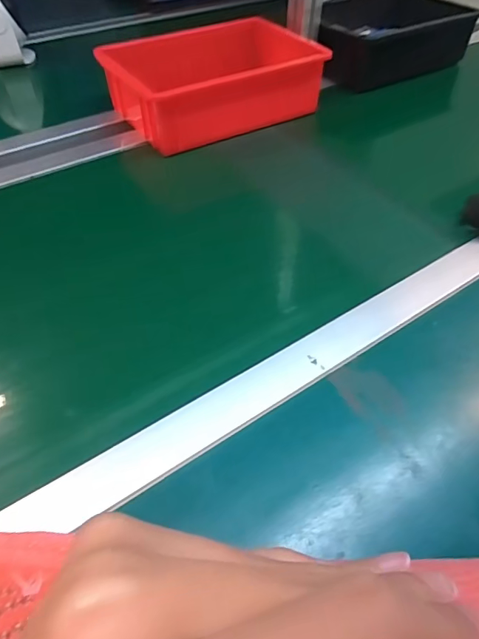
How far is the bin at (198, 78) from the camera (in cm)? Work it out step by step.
Edge pixels: (111, 99), (332, 57)
Physical span ≈ 34.1 cm
Span in pixels = sqrt((332 - 111)^2 + (99 - 57)^2) = 225 px
Focal length ≈ 430 px
Depth = focal length * physical span / span in pixels = 430 * 34.1 / 225 = 65.2 cm
